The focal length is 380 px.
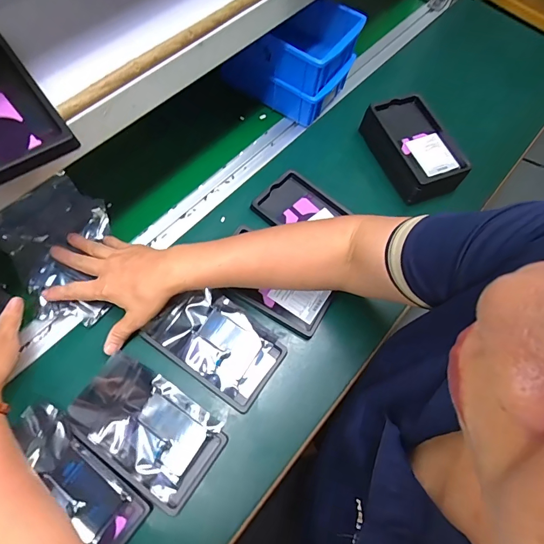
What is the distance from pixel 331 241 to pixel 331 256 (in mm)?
16

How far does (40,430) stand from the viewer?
16.21 inches

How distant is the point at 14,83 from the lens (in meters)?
0.312

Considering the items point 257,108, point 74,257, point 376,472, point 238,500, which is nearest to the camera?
point 376,472

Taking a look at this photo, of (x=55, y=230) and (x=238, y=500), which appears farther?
(x=55, y=230)

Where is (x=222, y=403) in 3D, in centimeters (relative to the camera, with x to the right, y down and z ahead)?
(-5.8, 15.4, 44.4)

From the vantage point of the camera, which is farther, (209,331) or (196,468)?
(209,331)

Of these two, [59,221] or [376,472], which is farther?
[59,221]

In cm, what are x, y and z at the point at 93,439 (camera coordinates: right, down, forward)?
(-19.2, 18.1, 41.0)

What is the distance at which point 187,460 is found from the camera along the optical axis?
1.353 feet

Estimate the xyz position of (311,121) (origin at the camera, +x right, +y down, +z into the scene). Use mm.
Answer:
(64, -245, 619)

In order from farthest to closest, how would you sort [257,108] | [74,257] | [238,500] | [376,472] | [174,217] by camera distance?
[257,108] > [174,217] > [74,257] > [238,500] > [376,472]

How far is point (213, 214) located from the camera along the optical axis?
547 millimetres

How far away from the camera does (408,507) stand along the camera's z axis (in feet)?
0.737

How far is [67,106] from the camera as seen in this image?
320 millimetres

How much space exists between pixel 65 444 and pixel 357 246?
37.7 centimetres

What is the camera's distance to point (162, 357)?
455mm

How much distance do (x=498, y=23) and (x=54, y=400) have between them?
105.0cm

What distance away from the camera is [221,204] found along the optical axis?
0.552 meters

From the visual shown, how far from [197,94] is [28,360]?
0.439 meters

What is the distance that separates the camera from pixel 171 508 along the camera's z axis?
396 mm

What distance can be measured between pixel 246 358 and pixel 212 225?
0.637 ft

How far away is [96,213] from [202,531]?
1.315 ft
